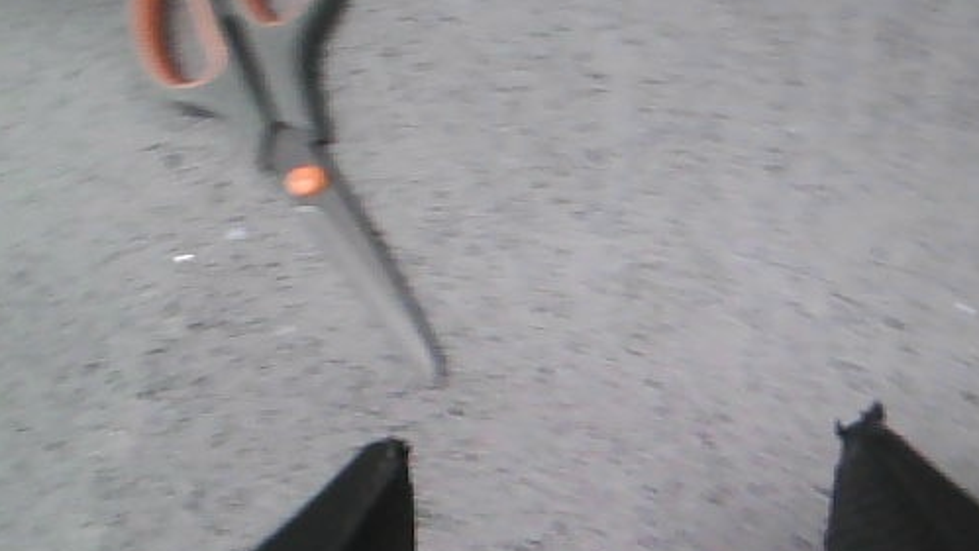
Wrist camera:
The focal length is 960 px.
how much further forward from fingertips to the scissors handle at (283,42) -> That'd be 23.1 cm.
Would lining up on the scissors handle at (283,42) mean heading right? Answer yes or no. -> no
